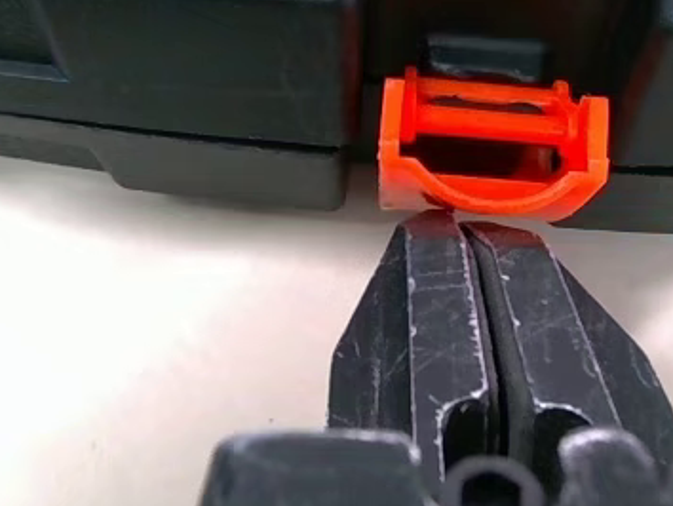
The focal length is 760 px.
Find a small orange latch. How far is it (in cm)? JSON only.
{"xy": [468, 145], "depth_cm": 9.6}
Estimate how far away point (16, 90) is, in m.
0.10
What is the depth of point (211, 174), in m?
0.12
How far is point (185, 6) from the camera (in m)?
0.08
